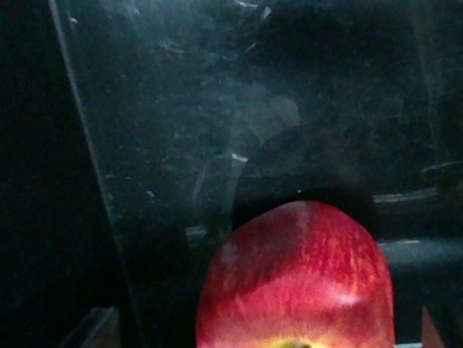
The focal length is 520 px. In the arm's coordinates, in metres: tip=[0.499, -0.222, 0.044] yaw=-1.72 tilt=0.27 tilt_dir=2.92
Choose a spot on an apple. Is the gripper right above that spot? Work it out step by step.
Apple: pixel (295, 316)
Spot straight below the gripper: (274, 317)
Offset right in the image: about 0.008 m
Offset up in the image: about 0.009 m
Image right, in the arm's axes = (cos(yaw), sin(yaw)) = (cos(-1.72), sin(-1.72)) = (-0.149, -0.989)
Image up, in the arm's axes = (-sin(yaw), cos(yaw)) = (0.989, -0.149)
Move = offset right * image right + offset up * image up = 0.008 * (-0.149, -0.989) + 0.009 * (0.989, -0.149) = (0.008, -0.009) m
Target = tip + move = (0.499, -0.222) + (0.008, -0.009) = (0.507, -0.231) m
Length of the move = sqrt(0.008^2 + (-0.009)^2) = 0.012 m
Lined up (within 0.02 m)? 0.012 < 0.02, so yes
